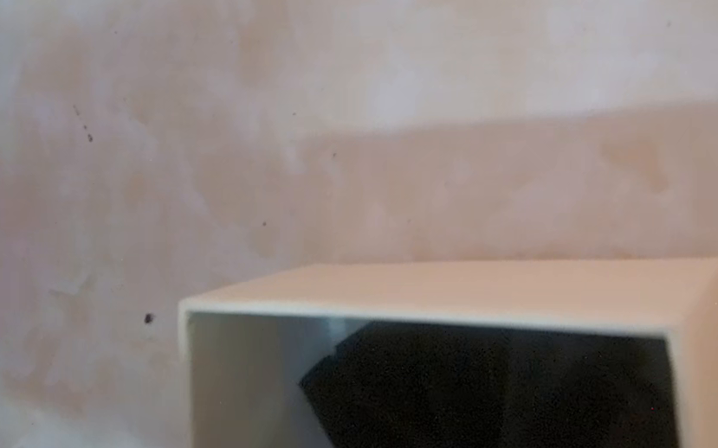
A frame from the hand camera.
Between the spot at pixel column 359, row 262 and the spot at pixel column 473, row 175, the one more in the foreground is the spot at pixel column 473, row 175.
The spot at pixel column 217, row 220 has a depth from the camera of 15.8 cm.
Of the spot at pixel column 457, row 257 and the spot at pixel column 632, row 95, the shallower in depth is the spot at pixel column 632, row 95.
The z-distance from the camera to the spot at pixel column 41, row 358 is 22.2 cm.
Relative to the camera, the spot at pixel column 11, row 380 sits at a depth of 23.7 cm.
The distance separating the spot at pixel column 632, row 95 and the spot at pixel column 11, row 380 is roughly 22.6 cm.
